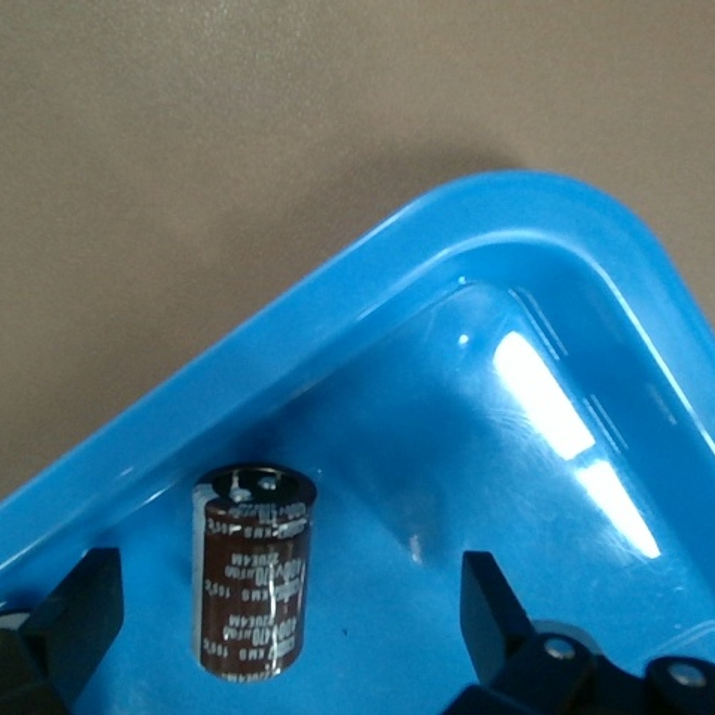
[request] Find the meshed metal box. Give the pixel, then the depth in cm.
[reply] Not found.
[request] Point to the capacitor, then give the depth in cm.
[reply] x=252, y=572, 13.3 cm
